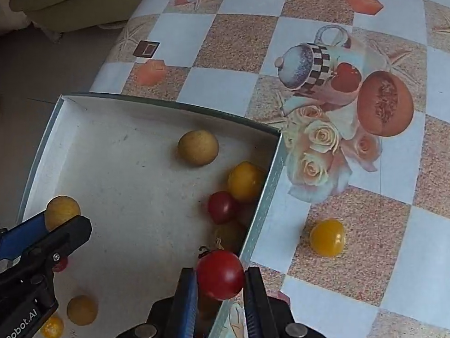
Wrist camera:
Query: In a depth image where larger numbers mean farther from the camera, which would have the smaller value, the red tomato @ (219, 270) or the tan round fruit @ (198, 147)?
[1] the tan round fruit
[2] the red tomato
Result: 2
Query: If you stood in front of the camera facing into its lens, which hand would be on the side of the yellow tomato @ (326, 235): left or right?
[1] right
[2] left
Result: 2
Query: If I tell someone to run a cable straight from the camera to one object, which needs more cable, the red tomato @ (219, 270) or the tan round fruit @ (198, 147)?
[1] the tan round fruit
[2] the red tomato
Result: 1
Query: If you number the objects in this photo along a horizontal line so that the yellow tomato @ (326, 235) gets a larger number than the tan round fruit @ (198, 147), do you start counting from the right or left?
[1] right
[2] left
Result: 2
